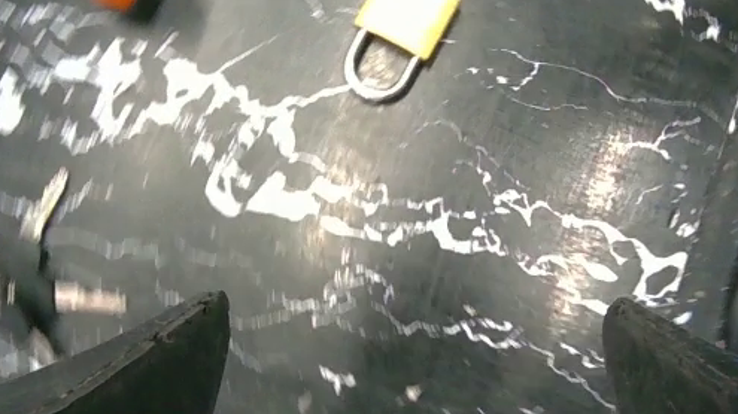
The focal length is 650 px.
> How far must the fingertips go to be at the key near (x=29, y=291)? [millimeters] No need to be exact. Number only.
229
